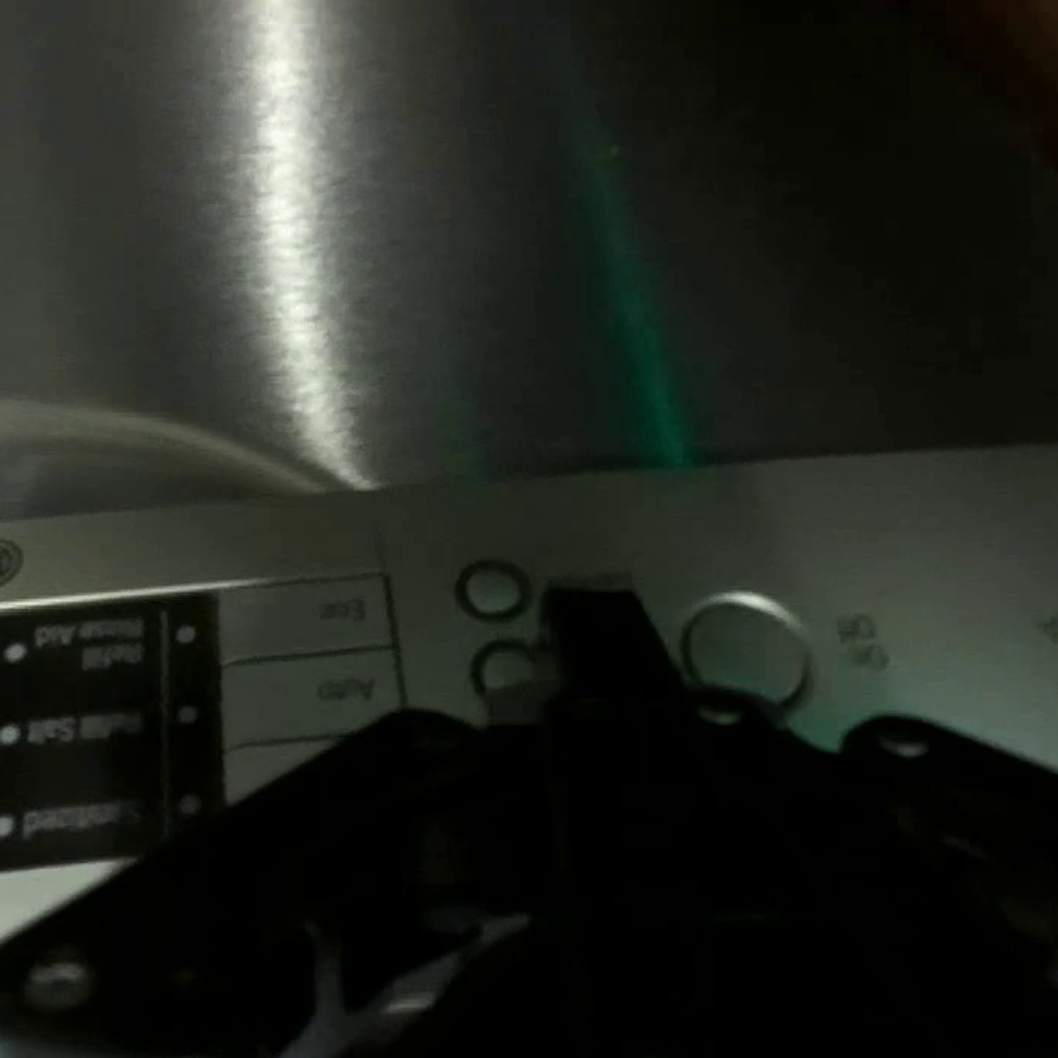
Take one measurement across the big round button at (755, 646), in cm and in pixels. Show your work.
True size ~ 2.1 cm
Opposite edges: (687, 626), (809, 662)
Apparent size = sqrt((809 - 687)**2 + (662 - 626)**2) = 127 px
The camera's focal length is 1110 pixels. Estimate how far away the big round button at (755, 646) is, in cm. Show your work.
Distance from the camera = focal length * true size / apparent size = 1110 * 2.1 / 127 = 18.4 cm
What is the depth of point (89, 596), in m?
0.192
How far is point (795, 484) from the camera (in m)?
0.210
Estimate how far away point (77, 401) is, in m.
0.254
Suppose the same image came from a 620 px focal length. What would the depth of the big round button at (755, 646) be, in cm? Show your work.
Distance from the camera = focal length * true size / apparent size = 620 * 2.1 / 127 = 10.3 cm
